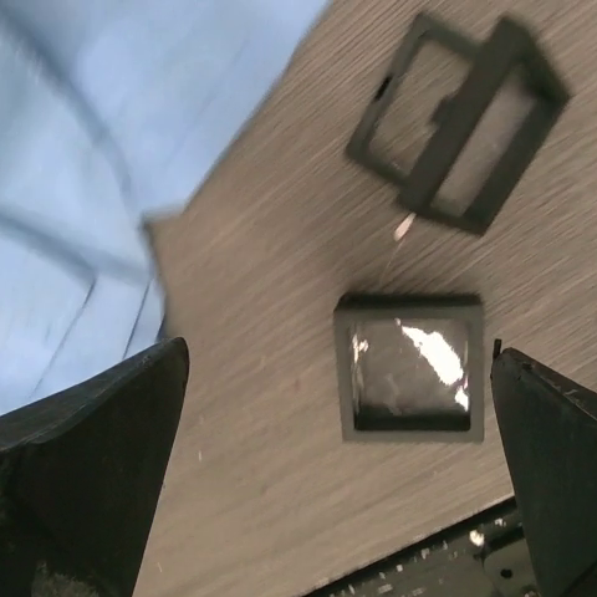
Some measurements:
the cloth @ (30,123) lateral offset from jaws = 14.2 cm left
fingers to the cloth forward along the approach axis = 13.5 cm
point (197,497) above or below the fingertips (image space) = below
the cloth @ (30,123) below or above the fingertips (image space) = above
